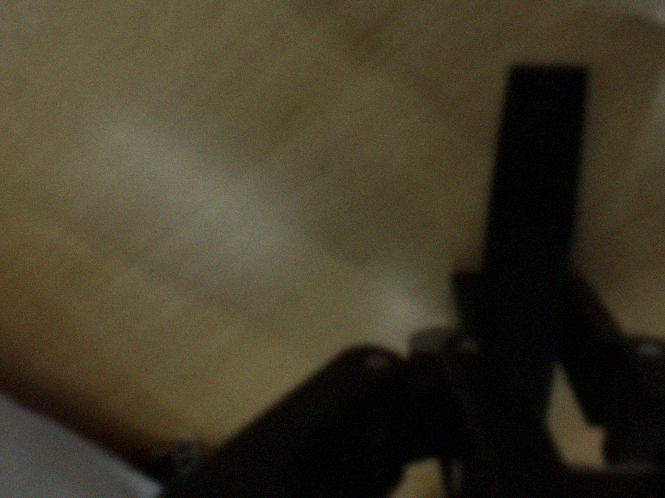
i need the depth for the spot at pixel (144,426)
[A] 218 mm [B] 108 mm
A
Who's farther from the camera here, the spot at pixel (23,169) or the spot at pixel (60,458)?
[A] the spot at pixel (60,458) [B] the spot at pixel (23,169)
A
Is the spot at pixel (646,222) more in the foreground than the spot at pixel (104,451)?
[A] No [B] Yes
B
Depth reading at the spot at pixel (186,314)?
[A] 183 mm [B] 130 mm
A
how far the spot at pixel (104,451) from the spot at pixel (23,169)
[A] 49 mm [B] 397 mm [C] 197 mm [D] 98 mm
D
